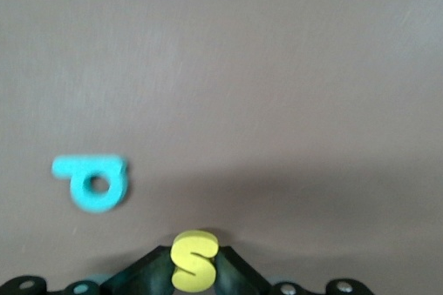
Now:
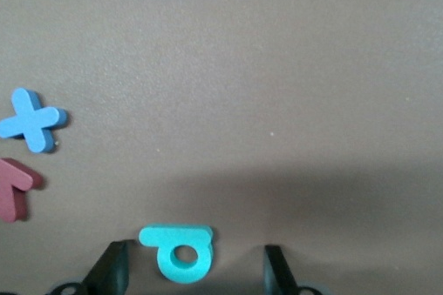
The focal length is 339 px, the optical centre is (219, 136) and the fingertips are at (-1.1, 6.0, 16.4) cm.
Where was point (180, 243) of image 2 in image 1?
[92, 171]
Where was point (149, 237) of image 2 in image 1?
[62, 166]
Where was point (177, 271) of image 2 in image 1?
[88, 200]
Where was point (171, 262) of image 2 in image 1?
[83, 191]
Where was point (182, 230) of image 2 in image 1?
[96, 159]
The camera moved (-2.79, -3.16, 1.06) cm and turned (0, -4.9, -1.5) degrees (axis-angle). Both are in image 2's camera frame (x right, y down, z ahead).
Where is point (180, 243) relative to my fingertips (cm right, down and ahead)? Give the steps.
In image 1: (92, 171)
Lens distortion: small
With the camera's turn undone = (92, 171) rotated by (0, 4.9, 1.5) degrees = (123, 167)
Shift in y = 167 - 243 = -76 px
Pixels from centre = 167 - 136 = 31 px
Depth = (focal length × move down - pixels from centre × move ahead) / shift = (339 × (-3.16) - 31 × 1.06) / (-76) = (-1071.24 - 32.86) / (-76) = -1104.1 / (-76) = 14.5 cm
Right of the camera = (x - centre x) × depth / focal length = (180 - 219) × 14.5 / 339 = -1.7 cm
Down from the camera = (y - centre y) × depth / focal length = (243 - 136) × 14.5 / 339 = 4.6 cm
Offset = (right, down, depth) - fingertips = (-1.7, 4.6, 14.5) - (-1.1, 6.0, 16.4) = (-0.6, -1.4, -1.9) cm
Between the fingers? maybe
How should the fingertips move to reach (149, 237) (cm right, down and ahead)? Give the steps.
In image 1: (62, 166)
Lens distortion: small
With the camera's turn undone = (62, 166) rotated by (0, 4.9, 1.5) degrees = (95, 161)
Shift in y = 161 - 237 = -76 px
Pixels from centre = 161 - 136 = 25 px
Depth = (focal length × move down - pixels from centre × move ahead) / shift = (339 × (-3.16) - 25 × 1.06) / (-76) = (-1071.24 - 26.5) / (-76) = -1097.74 / (-76) = 14.4 cm
Right of the camera = (x - centre x) × depth / focal length = (149 - 219) × 14.4 / 339 = -3.0 cm
Down from the camera = (y - centre y) × depth / focal length = (237 - 136) × 14.4 / 339 = 4.3 cm
Offset = (right, down, depth) - fingertips = (-3.0, 4.3, 14.4) - (-1.1, 6.0, 16.4) = (-1.9, -1.7, -2.0) cm
Between the fingers? no
